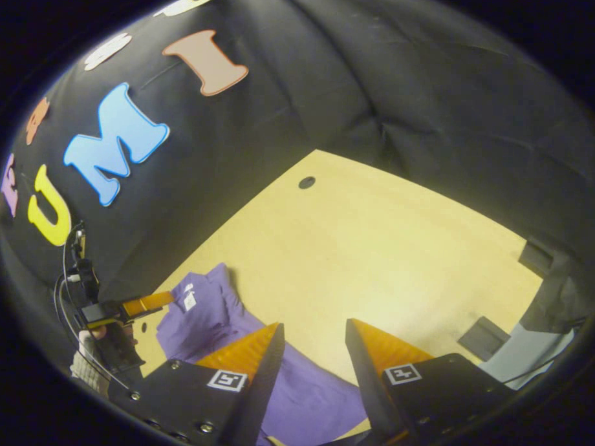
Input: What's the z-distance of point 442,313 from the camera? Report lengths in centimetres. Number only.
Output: 22
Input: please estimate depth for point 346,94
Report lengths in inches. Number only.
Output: 22
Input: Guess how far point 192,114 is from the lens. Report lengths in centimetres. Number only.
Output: 48
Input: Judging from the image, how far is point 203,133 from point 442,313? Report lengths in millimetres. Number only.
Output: 742
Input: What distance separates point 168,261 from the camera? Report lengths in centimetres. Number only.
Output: 69
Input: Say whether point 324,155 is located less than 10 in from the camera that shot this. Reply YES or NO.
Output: NO
